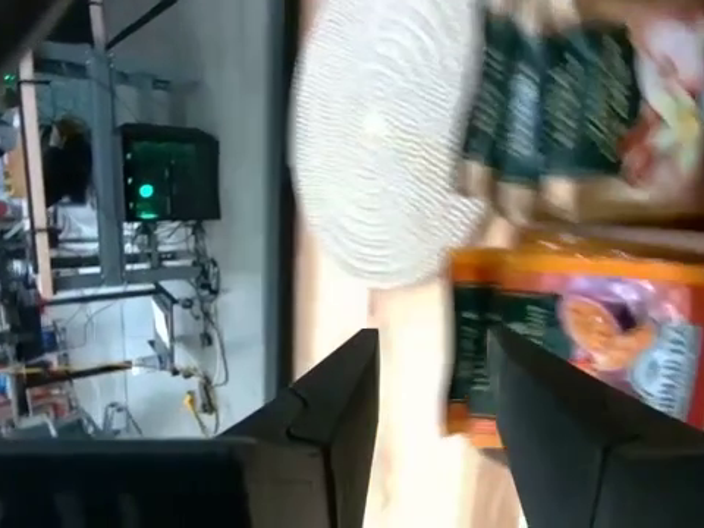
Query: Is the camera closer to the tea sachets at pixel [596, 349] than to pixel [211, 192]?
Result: Yes.
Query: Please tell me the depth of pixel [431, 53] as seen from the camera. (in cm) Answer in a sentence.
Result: Looking through the camera, pixel [431, 53] is about 24cm away.
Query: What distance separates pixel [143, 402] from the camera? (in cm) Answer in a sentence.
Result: The camera is separated from pixel [143, 402] by 342cm.
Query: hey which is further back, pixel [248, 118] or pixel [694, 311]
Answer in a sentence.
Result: Of pixel [248, 118] and pixel [694, 311], the more distant from the viewpoint is pixel [248, 118].
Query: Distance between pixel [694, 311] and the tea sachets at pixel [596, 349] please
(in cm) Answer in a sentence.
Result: distance from pixel [694, 311] to the tea sachets at pixel [596, 349] is roughly 3cm
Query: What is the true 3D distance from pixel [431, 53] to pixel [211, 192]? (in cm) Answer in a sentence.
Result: Pixel [211, 192] lies at a distance from pixel [431, 53] of about 234cm.
